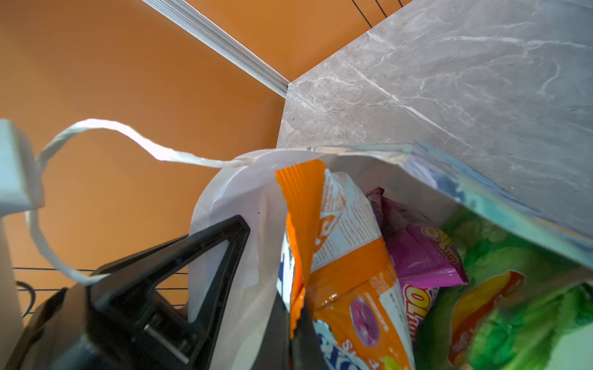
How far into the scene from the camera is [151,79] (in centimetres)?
52.5

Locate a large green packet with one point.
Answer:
(514, 287)

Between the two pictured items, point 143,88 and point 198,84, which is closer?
point 143,88

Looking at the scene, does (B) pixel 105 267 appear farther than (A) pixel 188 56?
No

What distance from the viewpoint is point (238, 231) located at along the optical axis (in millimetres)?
145

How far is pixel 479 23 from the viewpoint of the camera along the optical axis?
0.32 meters

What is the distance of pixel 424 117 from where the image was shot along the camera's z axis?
1.142 feet

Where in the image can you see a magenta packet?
(417, 253)

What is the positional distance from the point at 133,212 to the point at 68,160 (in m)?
0.15

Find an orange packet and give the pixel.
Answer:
(339, 266)

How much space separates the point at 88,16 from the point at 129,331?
0.66 metres

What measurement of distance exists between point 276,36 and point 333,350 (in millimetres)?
693

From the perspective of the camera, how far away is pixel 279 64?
0.70m

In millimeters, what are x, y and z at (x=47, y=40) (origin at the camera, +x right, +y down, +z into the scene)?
(-486, -262, 414)

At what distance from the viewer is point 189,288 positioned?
12.1 centimetres

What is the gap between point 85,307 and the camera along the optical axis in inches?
3.10

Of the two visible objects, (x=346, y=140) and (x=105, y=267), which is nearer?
(x=105, y=267)

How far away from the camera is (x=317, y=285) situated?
9.1 centimetres

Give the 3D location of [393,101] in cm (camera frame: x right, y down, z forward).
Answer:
(20.0, -14.4, 40.2)

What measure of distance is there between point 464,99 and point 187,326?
41.5 centimetres
